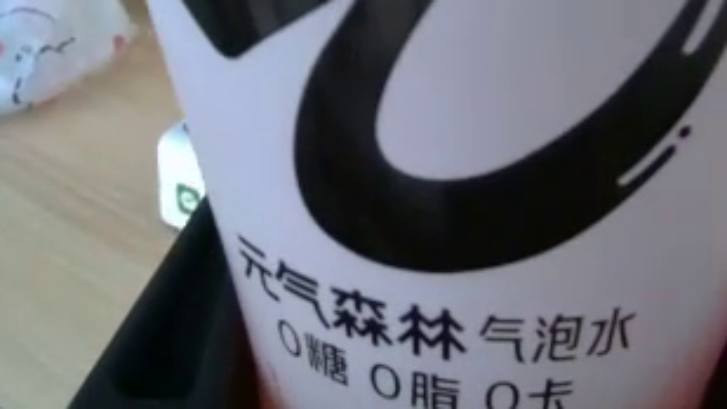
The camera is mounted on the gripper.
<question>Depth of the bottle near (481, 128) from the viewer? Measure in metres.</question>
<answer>0.056m</answer>
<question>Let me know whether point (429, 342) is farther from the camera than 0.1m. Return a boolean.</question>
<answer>false</answer>
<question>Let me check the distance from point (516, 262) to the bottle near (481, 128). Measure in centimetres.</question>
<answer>1.3cm</answer>
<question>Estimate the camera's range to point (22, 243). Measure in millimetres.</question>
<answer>438mm</answer>
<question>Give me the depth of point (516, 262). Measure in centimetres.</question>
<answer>6.3cm</answer>
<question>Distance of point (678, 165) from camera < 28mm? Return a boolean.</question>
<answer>false</answer>
